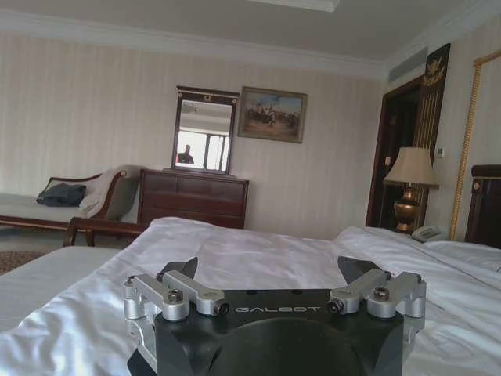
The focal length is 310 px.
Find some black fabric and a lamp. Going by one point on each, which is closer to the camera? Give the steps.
Black fabric: at (61, 195), depth ~ 315.0 cm
Lamp: at (411, 168), depth ~ 249.7 cm
Comparison: 249.7 < 315.0
Answer: lamp
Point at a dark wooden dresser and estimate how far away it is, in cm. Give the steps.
Pixel: (207, 197)
Edge pixels: (140, 196), (246, 201)
Size in the image = sqrt((246 - 140)**2 + (201 - 196)**2) = 106 px
Actual size ~ 113.2 cm
Distance from the camera = focal length * actual size / size in the image = 310 * 113.2 / 106 = 331.1 cm
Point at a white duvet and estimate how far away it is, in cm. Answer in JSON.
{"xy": [75, 336], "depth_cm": 58.5}
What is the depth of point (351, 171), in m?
3.885
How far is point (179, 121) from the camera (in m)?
3.686
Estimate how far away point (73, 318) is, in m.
0.650
